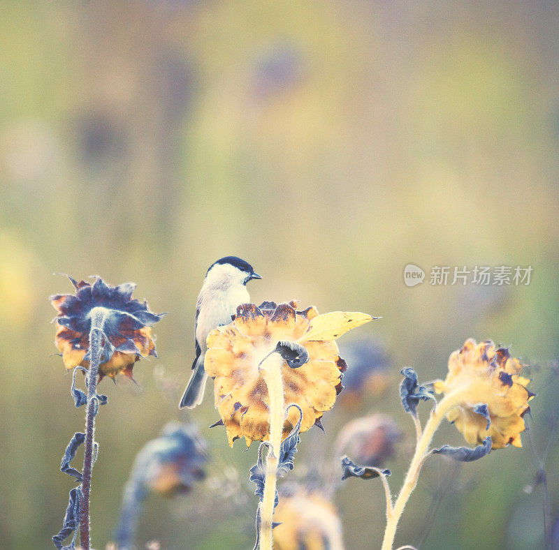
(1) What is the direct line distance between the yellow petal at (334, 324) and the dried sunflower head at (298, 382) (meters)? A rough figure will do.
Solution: Roughly 0.05 m.
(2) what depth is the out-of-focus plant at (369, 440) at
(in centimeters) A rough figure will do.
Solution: Roughly 94 cm.
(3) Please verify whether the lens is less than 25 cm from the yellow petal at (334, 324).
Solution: Nope.
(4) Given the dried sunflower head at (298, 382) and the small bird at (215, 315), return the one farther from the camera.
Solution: The small bird.
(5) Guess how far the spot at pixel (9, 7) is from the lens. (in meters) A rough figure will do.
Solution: Roughly 1.32 m.
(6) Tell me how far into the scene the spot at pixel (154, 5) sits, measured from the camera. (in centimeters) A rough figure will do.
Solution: Roughly 134 cm.
